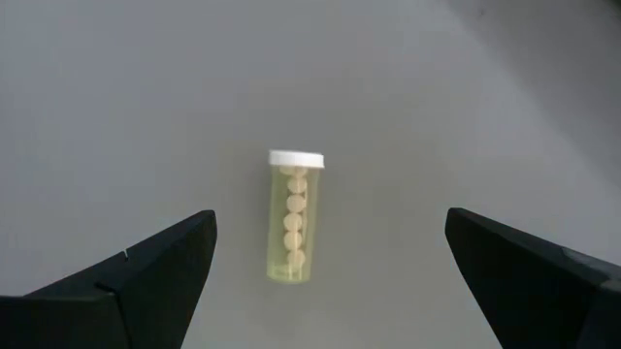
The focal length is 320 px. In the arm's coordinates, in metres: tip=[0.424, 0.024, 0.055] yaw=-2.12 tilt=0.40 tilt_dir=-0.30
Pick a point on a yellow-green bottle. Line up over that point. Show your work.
Yellow-green bottle: pixel (294, 215)
Going straight down, the gripper lands at: (340, 212)
Offset right in the picture ≈ -0.023 m
Offset up in the picture ≈ -0.001 m
Picture right, in the arm's axes = (cos(yaw), sin(yaw)) = (cos(-2.12), sin(-2.12)) = (-0.522, -0.853)
Picture up, in the arm's axes = (-sin(yaw), cos(yaw)) = (0.853, -0.522)
Move = offset right · picture right + offset up · picture up = -0.023 · (-0.522, -0.853) + (-0.001) · (0.853, -0.522) = (0.011, 0.020) m
Goal = tip + move = (0.424, 0.024) + (0.011, 0.020) = (0.435, 0.044) m
Length of the move = √(0.011² + 0.020²) = 0.023 m
Lined up before moving (within 0.02 m)? 0.023 ≥ 0.02, so no
